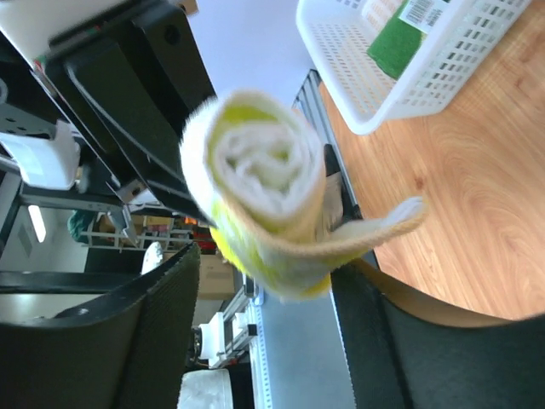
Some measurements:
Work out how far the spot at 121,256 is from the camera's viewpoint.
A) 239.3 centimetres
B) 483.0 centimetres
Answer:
B
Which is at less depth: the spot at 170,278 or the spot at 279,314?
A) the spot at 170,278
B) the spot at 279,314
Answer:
A
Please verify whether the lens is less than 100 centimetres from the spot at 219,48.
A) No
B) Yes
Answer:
B
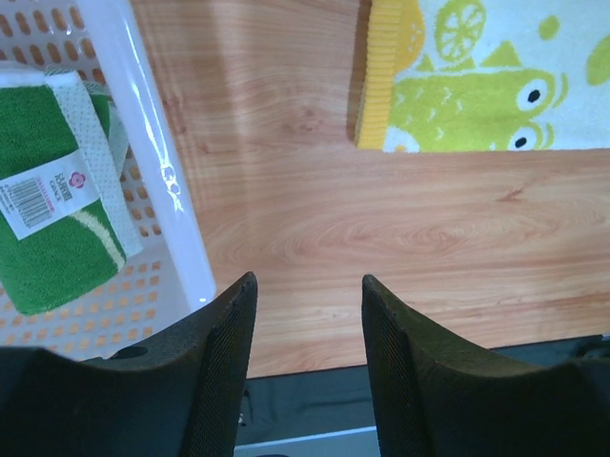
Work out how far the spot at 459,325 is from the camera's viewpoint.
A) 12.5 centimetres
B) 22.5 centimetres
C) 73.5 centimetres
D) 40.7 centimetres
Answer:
D
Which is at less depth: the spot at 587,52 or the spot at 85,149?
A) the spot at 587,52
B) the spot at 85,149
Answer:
B
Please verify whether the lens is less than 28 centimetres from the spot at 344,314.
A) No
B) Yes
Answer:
A
